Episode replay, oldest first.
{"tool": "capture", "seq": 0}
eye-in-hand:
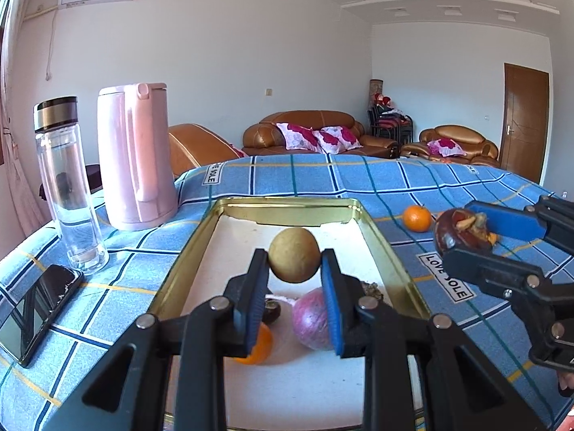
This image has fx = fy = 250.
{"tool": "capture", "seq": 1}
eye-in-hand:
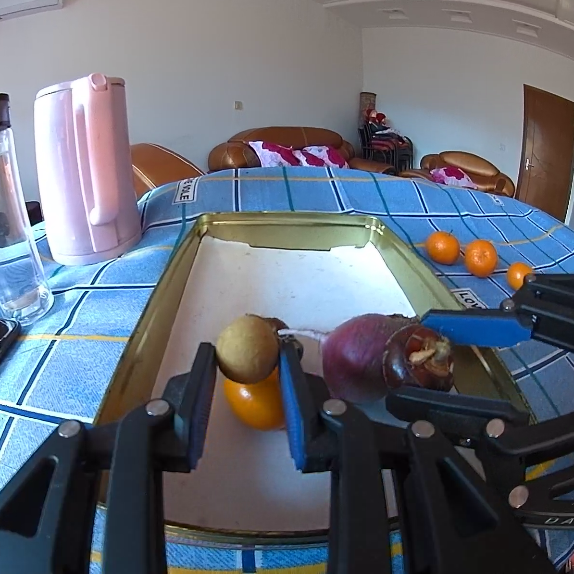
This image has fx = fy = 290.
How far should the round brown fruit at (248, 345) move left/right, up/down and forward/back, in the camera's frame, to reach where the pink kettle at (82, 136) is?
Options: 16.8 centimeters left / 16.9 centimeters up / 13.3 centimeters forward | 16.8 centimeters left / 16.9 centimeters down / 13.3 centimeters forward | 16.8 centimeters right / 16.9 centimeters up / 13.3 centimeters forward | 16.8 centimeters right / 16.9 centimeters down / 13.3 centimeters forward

16.8 centimeters left / 16.9 centimeters up / 13.3 centimeters forward

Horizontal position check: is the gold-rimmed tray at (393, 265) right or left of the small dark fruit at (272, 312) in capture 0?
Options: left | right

right

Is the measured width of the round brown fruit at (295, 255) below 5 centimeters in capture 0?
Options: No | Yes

Yes

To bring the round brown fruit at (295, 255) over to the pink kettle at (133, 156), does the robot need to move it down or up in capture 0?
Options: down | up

up

